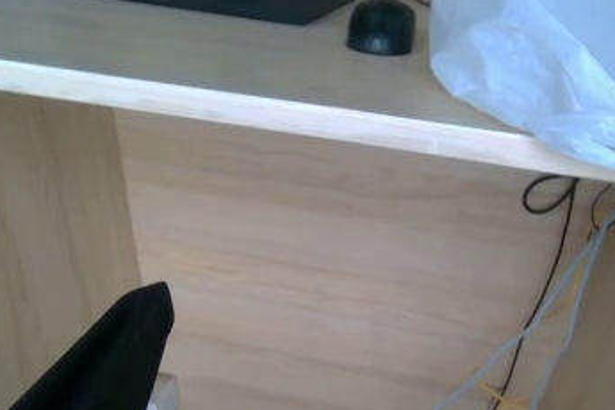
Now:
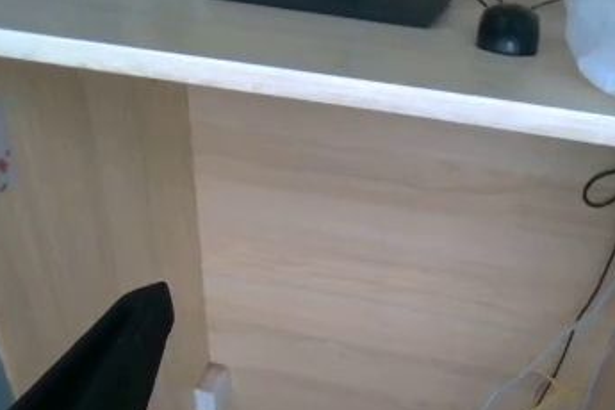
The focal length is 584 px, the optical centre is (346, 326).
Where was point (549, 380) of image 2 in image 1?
[492, 392]
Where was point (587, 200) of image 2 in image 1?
[527, 206]
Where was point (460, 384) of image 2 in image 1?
[409, 395]
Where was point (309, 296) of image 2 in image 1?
[249, 305]
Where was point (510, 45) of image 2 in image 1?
[377, 44]
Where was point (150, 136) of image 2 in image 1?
[62, 141]
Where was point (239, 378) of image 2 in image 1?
[187, 388]
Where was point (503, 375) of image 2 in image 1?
[452, 387]
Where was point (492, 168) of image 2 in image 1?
[426, 173]
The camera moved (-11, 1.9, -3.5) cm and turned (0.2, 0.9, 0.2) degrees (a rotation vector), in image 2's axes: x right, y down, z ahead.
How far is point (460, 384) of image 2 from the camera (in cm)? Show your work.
Match in image 1: (409, 395)
Lens distortion: small
With the camera's turn undone = (409, 395) rotated by (-0.2, -0.9, -0.2) degrees = (400, 397)
Shift in x = 400 - 460 = -60 px
Pixels from centre = 400 - 346 = 54 px
Depth = (focal length * move right - pixels from centre * move ahead) / shift = (584 * (-11) - 54 * (-3.5)) / (-60) = (-6424 - (-189)) / (-60) = -6235 / (-60) = 103.9 cm
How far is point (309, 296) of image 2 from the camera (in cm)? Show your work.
Match in image 1: (249, 305)
Lens distortion: small
With the camera's turn undone = (249, 305) rotated by (-0.2, -0.9, -0.2) degrees = (239, 307)
Shift in x = 239 - 309 = -70 px
Pixels from centre = 239 - 346 = -107 px
Depth = (focal length * move right - pixels from centre * move ahead) / shift = (584 * (-11) - (-107) * (-3.5)) / (-70) = (-6424 - 374.5) / (-70) = -6798.5 / (-70) = 97.1 cm
